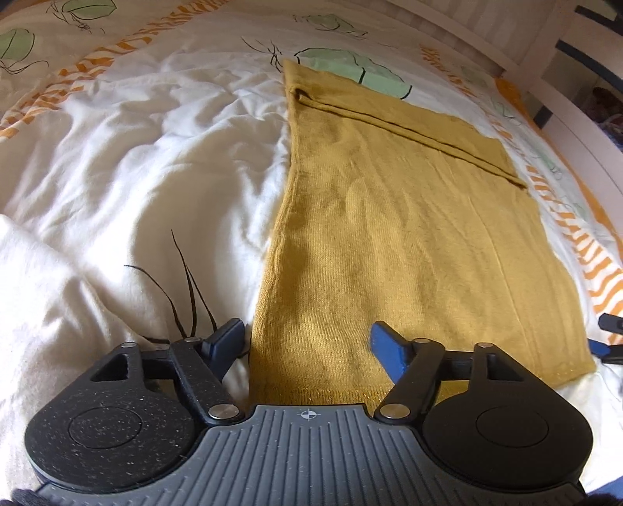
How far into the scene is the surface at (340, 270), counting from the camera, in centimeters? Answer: roughly 16.6 cm
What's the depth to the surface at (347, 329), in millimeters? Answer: roughly 144 mm
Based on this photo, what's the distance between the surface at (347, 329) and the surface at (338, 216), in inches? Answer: roughly 3.2 in
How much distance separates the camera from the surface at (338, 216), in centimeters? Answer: roughly 19.2 cm
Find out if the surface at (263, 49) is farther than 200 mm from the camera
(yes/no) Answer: yes
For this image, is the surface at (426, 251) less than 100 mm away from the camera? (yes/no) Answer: no
